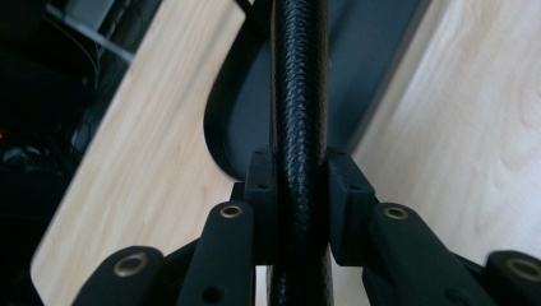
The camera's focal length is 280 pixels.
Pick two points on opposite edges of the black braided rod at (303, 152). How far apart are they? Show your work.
Physical span ≈ 1.8 cm
Endpoints: (274, 152), (324, 152)
Span in the image = 324 - 274 = 50 px
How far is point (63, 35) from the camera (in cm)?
133.2
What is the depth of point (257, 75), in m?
0.29
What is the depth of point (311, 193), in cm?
9.2
